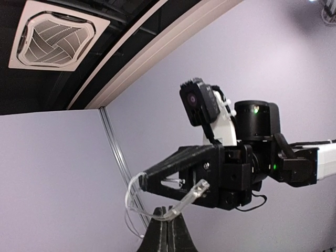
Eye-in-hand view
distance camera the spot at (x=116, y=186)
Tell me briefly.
About 80.0 centimetres.
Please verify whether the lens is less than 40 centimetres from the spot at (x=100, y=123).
No
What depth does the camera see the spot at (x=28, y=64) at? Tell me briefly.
Its depth is about 155.3 centimetres.
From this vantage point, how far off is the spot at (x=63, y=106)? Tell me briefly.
The depth is 307.8 centimetres.
